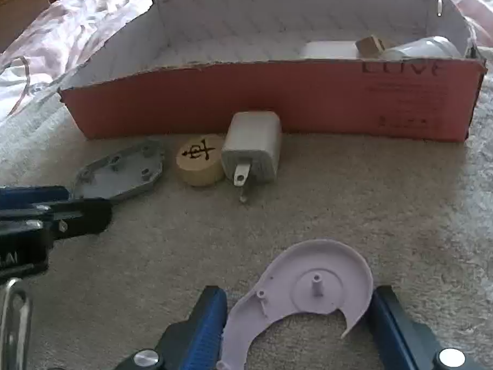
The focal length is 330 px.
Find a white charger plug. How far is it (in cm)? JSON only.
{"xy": [253, 142], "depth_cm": 15.2}
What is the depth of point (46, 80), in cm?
43.0
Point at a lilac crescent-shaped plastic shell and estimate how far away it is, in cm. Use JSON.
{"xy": [319, 277], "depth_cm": 12.5}
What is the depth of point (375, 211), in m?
0.148
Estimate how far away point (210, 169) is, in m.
0.164
